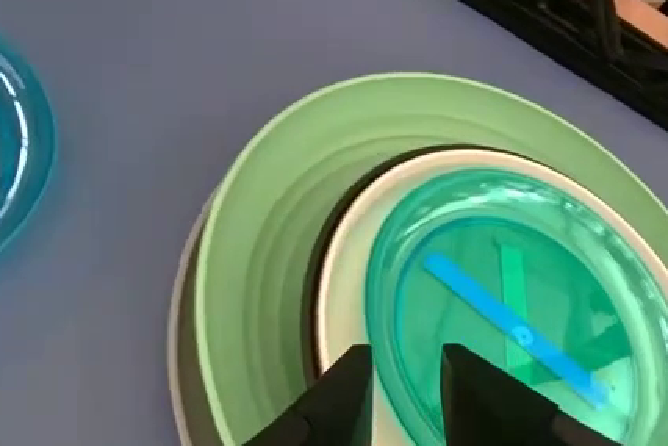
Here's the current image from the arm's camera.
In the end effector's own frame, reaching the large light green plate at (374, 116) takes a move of 0 in left, 2 in up and 6 in forward.
